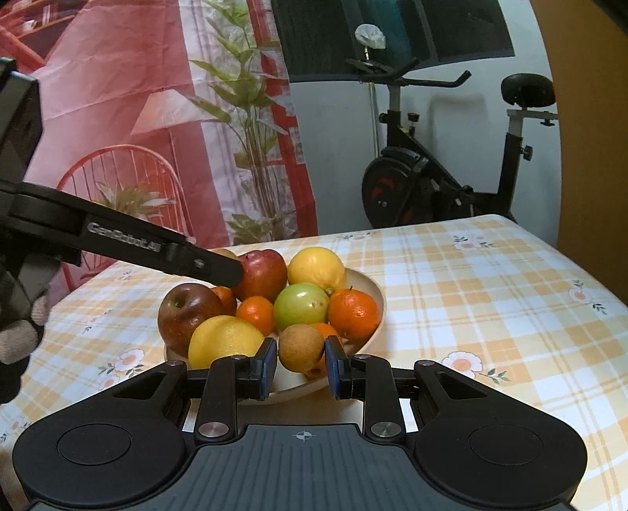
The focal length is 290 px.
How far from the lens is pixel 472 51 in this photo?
0.912 meters

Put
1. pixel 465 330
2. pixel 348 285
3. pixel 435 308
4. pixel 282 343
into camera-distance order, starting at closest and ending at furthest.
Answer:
pixel 282 343, pixel 465 330, pixel 435 308, pixel 348 285

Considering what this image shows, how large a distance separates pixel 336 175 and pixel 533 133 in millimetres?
1041

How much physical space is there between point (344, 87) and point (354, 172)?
1.646 ft

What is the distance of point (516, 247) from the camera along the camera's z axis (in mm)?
310

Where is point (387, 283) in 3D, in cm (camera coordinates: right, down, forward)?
(9.2, 0.8, 30.6)

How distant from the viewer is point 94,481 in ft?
0.109

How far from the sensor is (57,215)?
0.079m

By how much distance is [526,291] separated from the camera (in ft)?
0.742

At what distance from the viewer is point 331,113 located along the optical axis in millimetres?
1397

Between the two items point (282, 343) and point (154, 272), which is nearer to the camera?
point (282, 343)

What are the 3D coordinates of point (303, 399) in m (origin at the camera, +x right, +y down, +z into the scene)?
(0.001, 0.084, 0.187)

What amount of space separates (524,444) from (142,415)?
88 millimetres

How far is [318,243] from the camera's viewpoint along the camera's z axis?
0.476 meters

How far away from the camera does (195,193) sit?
83.0cm

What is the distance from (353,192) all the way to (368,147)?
0.930 ft

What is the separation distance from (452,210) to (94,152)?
1246 mm

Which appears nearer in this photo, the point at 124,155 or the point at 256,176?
the point at 124,155

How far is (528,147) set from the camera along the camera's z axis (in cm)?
68.0

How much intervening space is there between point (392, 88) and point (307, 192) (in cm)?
62.3

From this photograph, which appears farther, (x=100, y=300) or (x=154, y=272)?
(x=154, y=272)

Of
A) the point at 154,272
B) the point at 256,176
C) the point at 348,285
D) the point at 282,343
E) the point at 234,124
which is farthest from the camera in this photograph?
the point at 256,176

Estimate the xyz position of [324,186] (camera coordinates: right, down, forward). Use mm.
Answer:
(126, -481, 1527)
